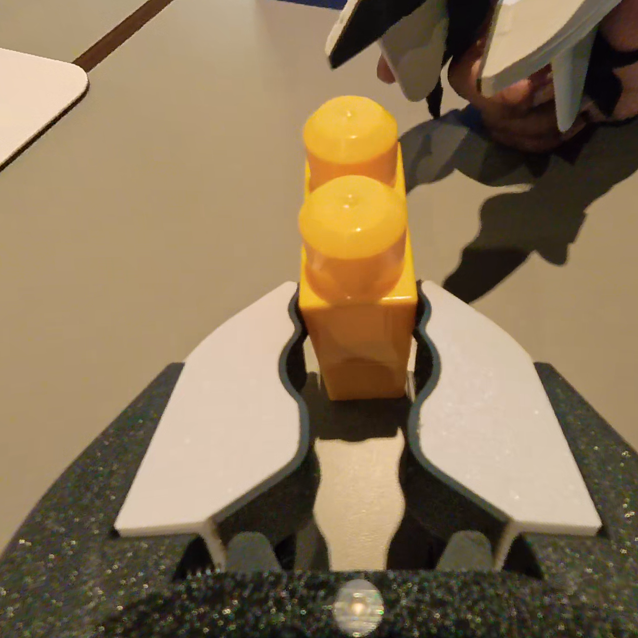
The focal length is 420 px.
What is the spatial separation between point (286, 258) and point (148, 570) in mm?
168

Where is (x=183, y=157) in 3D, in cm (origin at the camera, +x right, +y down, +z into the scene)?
(-7.9, -9.7, 26.2)

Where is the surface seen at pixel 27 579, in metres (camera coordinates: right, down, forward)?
(-0.038, 0.035, 0.060)

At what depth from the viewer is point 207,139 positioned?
268 millimetres

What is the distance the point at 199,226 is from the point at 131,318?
6.0 centimetres

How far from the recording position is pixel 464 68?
195 millimetres

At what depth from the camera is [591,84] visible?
0.170 m

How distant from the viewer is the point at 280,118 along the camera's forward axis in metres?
0.272

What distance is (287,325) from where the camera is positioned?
0.108m

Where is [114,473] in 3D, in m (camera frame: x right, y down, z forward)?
(-0.033, 0.026, 0.073)

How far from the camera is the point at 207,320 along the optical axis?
202 mm

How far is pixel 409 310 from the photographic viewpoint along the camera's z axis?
111 millimetres

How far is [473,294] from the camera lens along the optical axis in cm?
19.1

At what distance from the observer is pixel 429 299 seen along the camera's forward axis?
0.116 m
